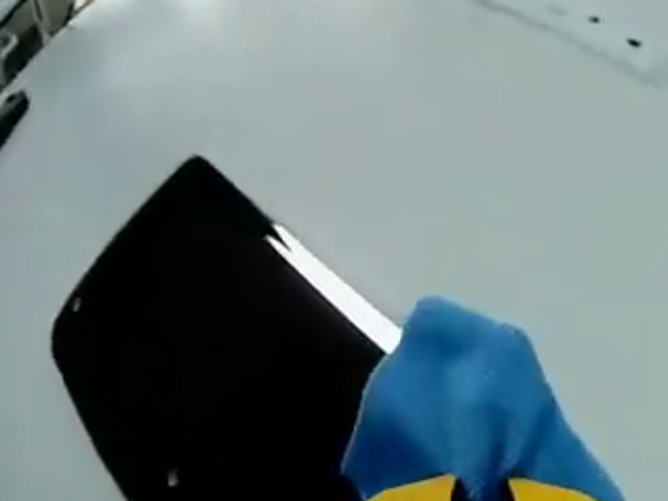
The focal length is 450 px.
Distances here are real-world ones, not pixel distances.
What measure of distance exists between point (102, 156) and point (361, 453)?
31.3cm

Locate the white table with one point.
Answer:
(666, 251)

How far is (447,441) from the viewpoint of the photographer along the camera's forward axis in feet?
0.331

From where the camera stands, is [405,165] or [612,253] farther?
[405,165]

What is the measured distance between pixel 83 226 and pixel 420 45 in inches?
10.38

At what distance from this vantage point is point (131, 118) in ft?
1.081

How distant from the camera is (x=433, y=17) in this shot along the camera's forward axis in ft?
0.923

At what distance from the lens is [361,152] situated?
0.775ft

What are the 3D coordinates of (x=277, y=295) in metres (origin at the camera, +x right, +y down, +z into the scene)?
(-0.027, 0.020, 0.205)

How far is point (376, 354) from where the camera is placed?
0.584 feet

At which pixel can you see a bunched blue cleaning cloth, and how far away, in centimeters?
(464, 405), 10.3 centimeters

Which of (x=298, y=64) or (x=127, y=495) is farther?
(x=298, y=64)

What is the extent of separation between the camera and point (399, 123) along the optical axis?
239 mm

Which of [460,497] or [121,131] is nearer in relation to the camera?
[460,497]

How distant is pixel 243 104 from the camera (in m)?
0.288

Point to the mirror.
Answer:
[192,361]

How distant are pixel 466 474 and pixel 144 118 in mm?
334

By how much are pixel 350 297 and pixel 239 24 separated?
0.284m

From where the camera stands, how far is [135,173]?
292 millimetres

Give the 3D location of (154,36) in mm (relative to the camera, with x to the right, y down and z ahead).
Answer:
(-198, -215, 396)
